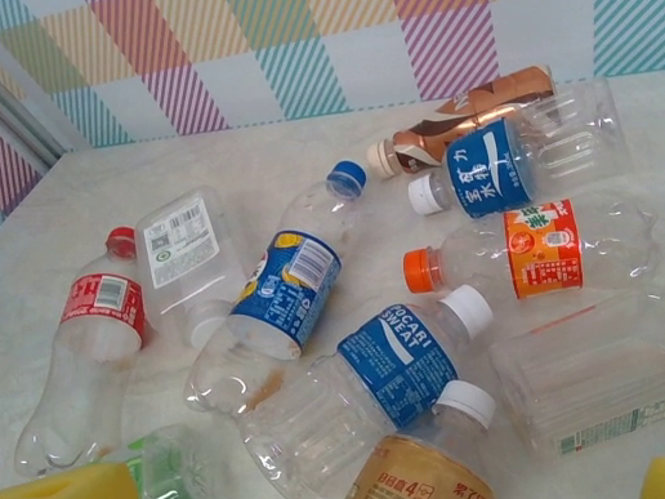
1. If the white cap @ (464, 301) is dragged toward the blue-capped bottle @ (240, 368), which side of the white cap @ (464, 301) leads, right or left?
Left
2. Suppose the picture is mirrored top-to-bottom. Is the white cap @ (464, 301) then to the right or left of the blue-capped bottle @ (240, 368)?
Right
